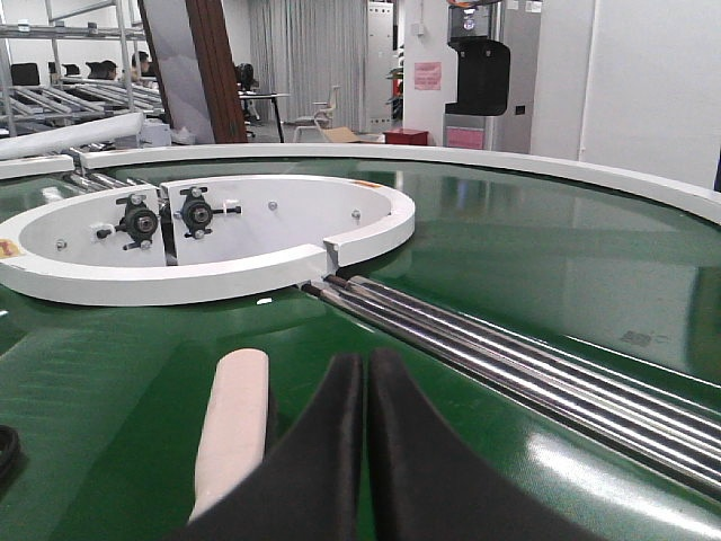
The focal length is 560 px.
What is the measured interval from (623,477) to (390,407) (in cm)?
34.1

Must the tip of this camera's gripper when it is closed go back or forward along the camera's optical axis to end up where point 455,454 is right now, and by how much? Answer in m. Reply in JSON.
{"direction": "back", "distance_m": 0.040}

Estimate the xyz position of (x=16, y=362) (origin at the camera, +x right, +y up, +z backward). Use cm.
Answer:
(-31.6, -10.1, -51.2)

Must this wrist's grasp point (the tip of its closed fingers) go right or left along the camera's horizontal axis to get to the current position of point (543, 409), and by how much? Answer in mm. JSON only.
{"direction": "right", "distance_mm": 141}

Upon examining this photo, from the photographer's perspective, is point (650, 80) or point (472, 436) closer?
point (472, 436)

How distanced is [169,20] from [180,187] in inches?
47.81

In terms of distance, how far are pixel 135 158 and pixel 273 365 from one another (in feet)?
4.019

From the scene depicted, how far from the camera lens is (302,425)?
9.1 cm

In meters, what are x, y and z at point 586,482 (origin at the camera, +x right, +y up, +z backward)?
(0.142, -0.147, -0.357)

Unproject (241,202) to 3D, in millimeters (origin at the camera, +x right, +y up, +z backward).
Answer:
(-248, 103, -1150)

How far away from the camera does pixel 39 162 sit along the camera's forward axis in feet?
4.598

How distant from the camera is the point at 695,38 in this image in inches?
111.98

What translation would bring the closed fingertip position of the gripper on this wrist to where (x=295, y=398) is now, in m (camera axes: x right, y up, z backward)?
(-0.054, -0.089, -0.334)

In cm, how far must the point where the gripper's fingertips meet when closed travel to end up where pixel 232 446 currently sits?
23.1

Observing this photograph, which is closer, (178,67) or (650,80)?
(178,67)

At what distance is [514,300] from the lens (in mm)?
639

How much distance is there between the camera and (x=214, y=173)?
146.5 centimetres

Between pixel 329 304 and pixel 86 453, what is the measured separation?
295mm

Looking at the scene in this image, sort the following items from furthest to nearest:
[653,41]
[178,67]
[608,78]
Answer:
1. [608,78]
2. [653,41]
3. [178,67]

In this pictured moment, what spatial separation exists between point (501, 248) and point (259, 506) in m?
0.762

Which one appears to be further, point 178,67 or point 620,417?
point 178,67

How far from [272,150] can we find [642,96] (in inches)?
92.28

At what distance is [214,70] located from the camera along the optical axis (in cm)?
197.8

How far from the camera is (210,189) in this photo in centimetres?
113.0

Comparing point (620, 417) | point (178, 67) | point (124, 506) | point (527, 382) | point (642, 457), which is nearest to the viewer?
point (124, 506)

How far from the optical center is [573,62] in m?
3.315

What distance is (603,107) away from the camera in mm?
3254
